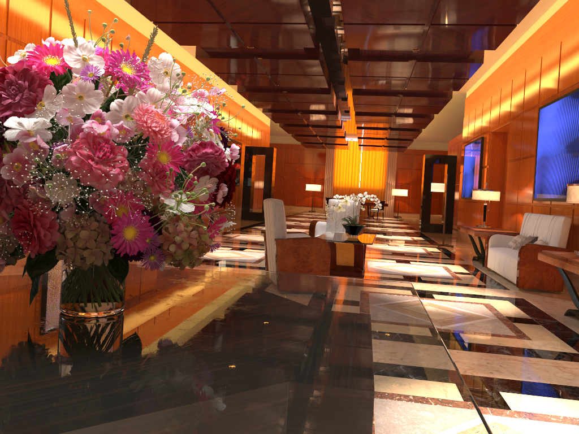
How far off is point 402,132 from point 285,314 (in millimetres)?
16451

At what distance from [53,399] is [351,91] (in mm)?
14904

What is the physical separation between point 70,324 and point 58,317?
0.21 feet

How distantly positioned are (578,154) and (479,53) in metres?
2.56

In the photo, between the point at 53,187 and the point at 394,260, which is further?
the point at 394,260

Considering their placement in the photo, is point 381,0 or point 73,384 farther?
point 381,0

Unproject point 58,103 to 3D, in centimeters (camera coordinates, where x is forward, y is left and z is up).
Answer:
(93, 43, 17)

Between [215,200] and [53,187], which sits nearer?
[53,187]

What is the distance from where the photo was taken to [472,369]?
3.15m

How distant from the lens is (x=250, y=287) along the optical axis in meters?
1.56

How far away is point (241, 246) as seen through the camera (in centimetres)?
910

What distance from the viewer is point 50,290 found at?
1.36m

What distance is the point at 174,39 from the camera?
7.68m

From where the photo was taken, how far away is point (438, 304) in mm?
5034

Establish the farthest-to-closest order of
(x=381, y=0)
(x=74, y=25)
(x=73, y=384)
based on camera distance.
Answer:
(x=74, y=25) → (x=381, y=0) → (x=73, y=384)

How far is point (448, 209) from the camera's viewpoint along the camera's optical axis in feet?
52.2

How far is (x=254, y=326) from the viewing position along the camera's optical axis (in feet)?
3.67

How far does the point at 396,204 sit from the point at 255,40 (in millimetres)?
21177

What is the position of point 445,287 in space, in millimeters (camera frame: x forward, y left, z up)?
(6076, -1889, -1097)

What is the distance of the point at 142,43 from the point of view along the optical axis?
939 centimetres

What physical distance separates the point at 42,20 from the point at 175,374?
6909mm

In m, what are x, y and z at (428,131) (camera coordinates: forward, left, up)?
(22.99, -6.37, 3.01)

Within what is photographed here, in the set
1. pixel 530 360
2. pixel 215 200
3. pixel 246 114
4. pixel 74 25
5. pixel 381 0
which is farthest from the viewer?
pixel 246 114
